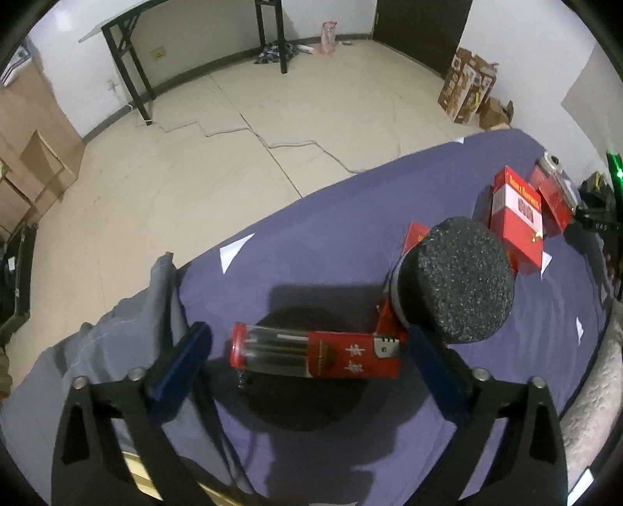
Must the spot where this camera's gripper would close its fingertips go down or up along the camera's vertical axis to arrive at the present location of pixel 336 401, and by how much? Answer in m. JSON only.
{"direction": "down", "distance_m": 0.035}

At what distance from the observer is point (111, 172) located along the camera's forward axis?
818mm

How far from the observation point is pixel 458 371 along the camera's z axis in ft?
0.211

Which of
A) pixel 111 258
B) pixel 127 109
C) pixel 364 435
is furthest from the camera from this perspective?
pixel 127 109

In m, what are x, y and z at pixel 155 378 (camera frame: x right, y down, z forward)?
(-0.051, 0.041, 0.060)

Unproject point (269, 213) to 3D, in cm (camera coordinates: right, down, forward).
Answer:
(-11.7, -12.6, 70.6)

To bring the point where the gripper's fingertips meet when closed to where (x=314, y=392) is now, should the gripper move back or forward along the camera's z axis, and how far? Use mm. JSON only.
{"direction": "back", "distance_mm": 31}

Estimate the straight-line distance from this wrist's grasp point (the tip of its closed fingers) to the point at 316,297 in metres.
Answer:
0.033

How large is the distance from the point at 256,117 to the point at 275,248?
0.958 metres

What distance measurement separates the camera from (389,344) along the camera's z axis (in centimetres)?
10.1

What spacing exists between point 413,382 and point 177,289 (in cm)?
19.0

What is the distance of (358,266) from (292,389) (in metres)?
0.100

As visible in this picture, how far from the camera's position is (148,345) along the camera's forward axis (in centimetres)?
12.8

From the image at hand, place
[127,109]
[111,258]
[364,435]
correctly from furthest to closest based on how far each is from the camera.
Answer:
[127,109] > [111,258] > [364,435]

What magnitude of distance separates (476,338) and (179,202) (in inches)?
33.83

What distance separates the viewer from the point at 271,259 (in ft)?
0.569

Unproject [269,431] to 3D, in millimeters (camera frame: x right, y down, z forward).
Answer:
(-27, 122, 131)

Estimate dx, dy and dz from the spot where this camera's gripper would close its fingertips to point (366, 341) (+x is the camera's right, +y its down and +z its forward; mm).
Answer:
(27, 4, -29)

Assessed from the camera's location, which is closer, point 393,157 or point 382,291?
point 382,291

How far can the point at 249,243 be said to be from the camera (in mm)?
182

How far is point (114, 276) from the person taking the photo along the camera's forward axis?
24.56 inches

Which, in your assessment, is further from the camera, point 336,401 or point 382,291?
point 382,291

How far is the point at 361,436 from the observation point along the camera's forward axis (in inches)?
5.09

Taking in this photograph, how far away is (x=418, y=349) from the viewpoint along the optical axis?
0.094m

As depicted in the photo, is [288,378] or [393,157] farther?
[393,157]

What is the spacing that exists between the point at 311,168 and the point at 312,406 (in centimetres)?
77.1

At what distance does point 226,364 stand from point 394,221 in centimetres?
16.8
